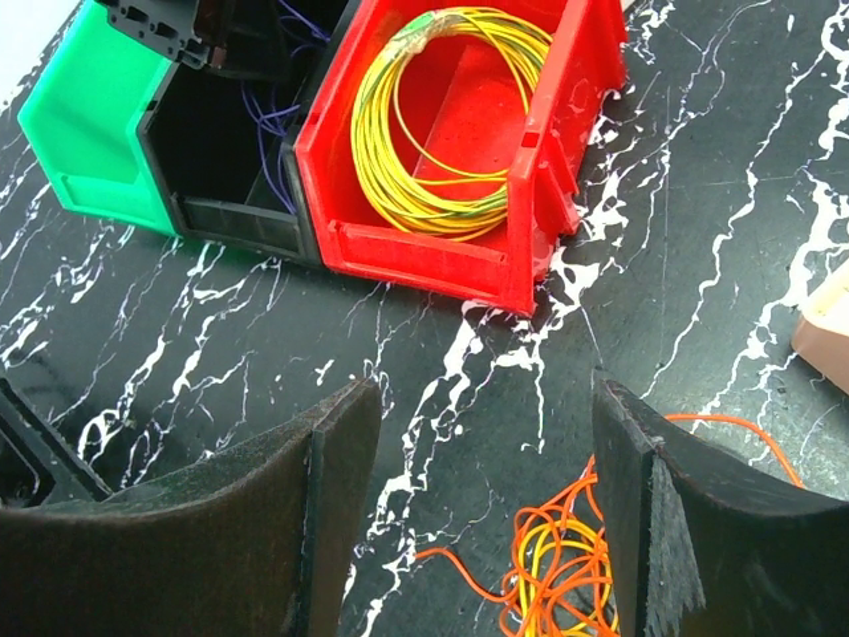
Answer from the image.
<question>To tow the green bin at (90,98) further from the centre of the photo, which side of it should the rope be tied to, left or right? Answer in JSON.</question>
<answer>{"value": "left"}</answer>
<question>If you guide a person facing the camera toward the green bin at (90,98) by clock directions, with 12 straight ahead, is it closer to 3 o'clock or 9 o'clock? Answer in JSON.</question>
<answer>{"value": "3 o'clock"}</answer>
